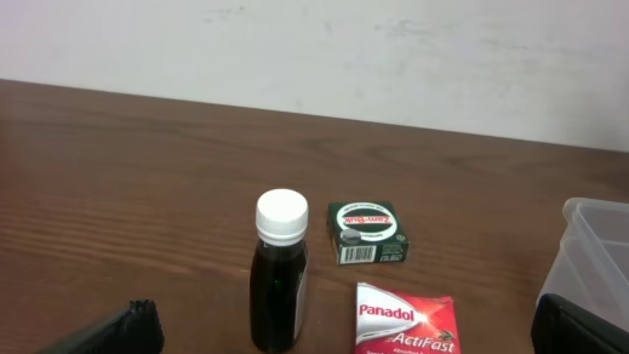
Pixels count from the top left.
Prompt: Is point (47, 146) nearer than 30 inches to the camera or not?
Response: yes

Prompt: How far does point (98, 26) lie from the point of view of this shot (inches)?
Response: around 23.0 inches

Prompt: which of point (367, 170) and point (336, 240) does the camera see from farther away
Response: point (367, 170)

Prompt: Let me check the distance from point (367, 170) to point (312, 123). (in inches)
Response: around 5.7 inches

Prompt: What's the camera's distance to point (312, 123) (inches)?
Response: around 23.3 inches

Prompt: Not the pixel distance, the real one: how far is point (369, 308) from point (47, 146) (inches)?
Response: around 17.1 inches

